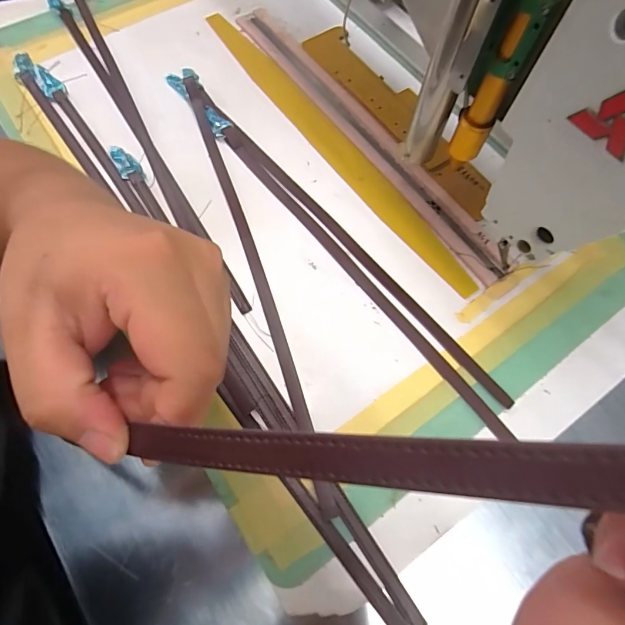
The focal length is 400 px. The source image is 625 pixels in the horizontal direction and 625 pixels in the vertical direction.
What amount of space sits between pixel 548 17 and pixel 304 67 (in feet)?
1.09

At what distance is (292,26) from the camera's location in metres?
0.53

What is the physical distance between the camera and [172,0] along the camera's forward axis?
54.2cm

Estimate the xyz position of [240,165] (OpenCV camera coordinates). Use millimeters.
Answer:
(-79, -162, 445)

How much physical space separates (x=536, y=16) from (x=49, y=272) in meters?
0.29

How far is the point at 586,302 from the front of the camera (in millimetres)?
399

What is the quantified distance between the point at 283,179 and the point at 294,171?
1.7 cm

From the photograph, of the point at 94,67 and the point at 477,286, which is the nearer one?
the point at 477,286

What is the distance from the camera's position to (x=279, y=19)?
531mm

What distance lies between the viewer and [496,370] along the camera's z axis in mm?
368

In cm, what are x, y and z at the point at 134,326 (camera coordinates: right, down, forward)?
(-5.9, 0.5, 13.5)

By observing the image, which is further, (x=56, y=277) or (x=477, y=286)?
(x=477, y=286)

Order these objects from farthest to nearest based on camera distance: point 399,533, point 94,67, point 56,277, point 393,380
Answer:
point 94,67 → point 393,380 → point 399,533 → point 56,277

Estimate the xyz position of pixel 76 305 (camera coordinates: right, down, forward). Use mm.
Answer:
(-84, -3, 143)

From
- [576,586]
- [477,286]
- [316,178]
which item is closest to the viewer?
[576,586]

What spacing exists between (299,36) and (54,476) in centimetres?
56.7

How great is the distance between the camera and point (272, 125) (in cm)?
46.6

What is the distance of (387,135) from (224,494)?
408 millimetres

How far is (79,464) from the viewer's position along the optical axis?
0.33 metres

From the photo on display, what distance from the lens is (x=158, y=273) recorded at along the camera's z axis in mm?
137

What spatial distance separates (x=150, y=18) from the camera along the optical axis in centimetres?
52.8

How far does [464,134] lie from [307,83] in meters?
0.25

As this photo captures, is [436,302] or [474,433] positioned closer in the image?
[474,433]
